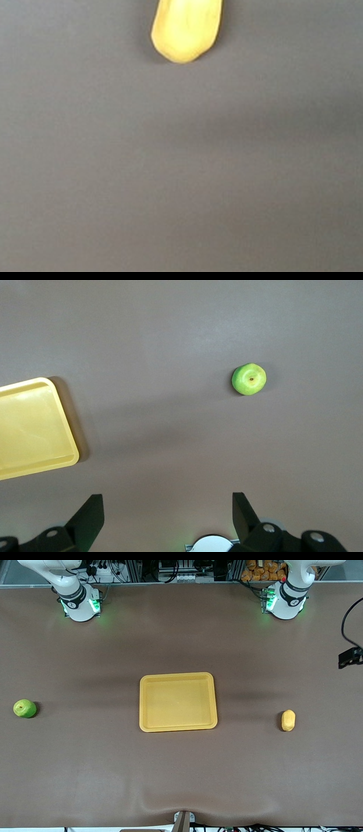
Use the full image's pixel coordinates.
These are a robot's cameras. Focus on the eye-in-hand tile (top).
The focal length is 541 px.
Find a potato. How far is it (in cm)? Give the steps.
Position in the image: (188, 7)
Opposite edges: (157, 2), (221, 16)
Size in pixels = √((221 - 157)² + (16 - 2)²) = 66 px
True size ≈ 5.3 cm
Depth = focal length × true size / size in pixels = 541 × 5.3 / 66 = 43.4 cm
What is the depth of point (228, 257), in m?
0.556
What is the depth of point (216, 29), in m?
0.452
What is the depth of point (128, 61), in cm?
51.1
